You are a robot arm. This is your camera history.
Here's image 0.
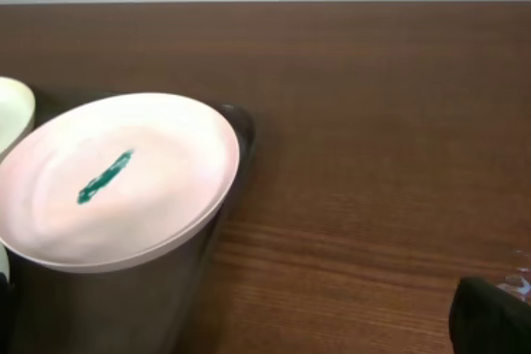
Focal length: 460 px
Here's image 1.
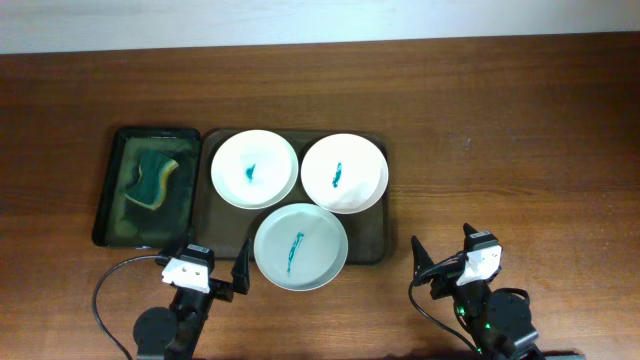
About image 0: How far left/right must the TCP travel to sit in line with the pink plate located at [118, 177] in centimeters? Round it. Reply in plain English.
Seen from the wrist camera, the pink plate located at [118, 177] is offset from the fingertips by 9 cm to the left.

